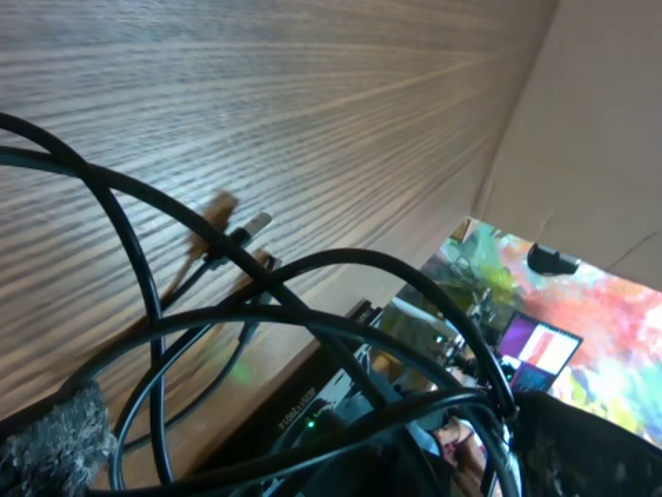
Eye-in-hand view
**Find the depth of the spot at pixel column 174, row 443.**
24.7 cm

**Based on this photo, what's the distance between the spot at pixel column 48, row 62 and the spot at pixel column 535, row 471?**
14.2 cm

**quick q: the spot at pixel column 65, row 22 farther from cam than the spot at pixel column 626, row 126? Reply YES or NO.**
NO

